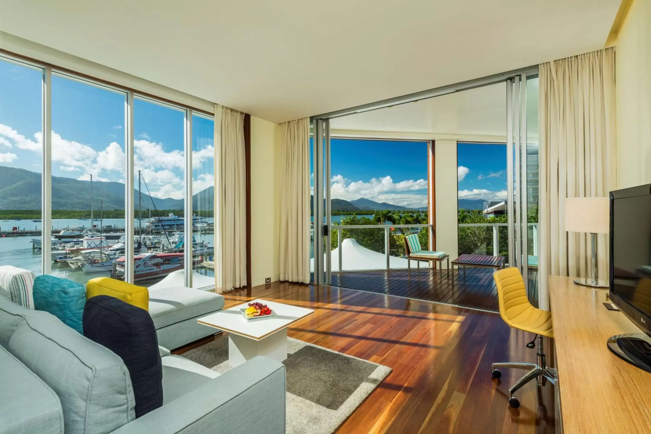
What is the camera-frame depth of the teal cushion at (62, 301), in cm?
148.5
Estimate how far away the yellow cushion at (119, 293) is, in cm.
172.4
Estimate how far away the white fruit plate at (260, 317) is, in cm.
237.1
